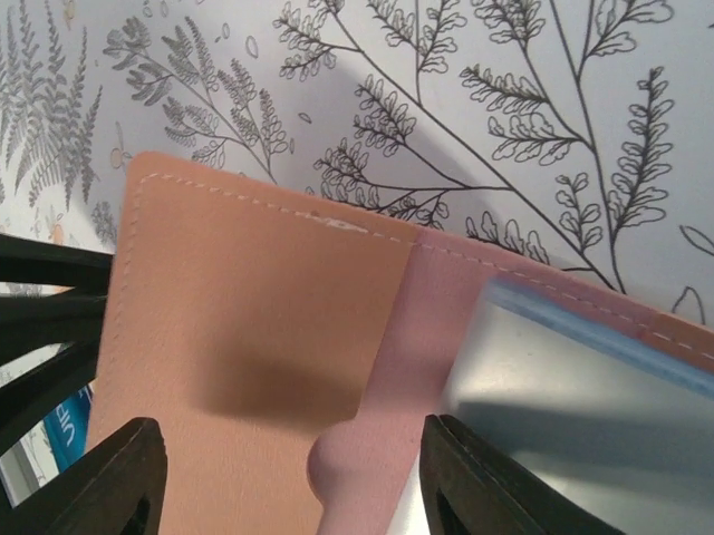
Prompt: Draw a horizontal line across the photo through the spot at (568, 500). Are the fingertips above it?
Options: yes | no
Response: yes

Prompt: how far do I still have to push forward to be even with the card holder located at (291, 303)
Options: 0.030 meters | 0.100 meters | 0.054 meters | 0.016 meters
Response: 0.016 meters

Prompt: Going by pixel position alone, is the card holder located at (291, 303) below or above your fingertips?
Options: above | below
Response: above

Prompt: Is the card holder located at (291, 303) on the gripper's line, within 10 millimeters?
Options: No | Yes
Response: No

